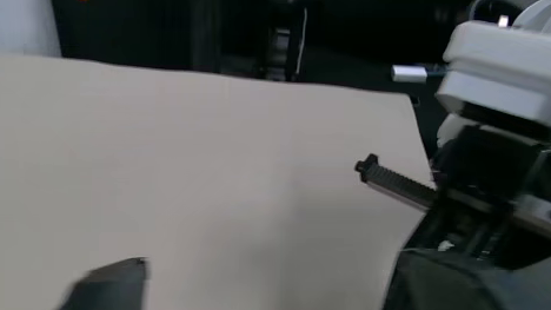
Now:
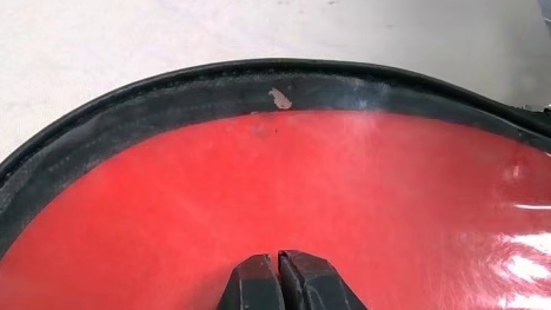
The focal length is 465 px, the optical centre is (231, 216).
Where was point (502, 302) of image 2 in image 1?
out of view
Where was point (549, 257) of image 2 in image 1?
out of view
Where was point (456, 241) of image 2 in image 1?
out of view
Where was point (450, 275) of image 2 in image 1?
out of view
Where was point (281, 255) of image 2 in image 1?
out of view
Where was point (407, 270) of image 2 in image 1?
out of view
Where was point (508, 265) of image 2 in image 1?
out of view
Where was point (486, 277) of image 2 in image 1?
out of view
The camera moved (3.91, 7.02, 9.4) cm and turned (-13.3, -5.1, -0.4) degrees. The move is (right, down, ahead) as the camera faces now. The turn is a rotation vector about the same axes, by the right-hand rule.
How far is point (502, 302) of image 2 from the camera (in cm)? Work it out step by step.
Match in image 1: out of view, so can't triangulate
Estimated depth ≈ 10.8 cm
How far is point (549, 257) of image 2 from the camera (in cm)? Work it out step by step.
Match in image 1: out of view, so can't triangulate
Estimated depth ≈ 11.6 cm
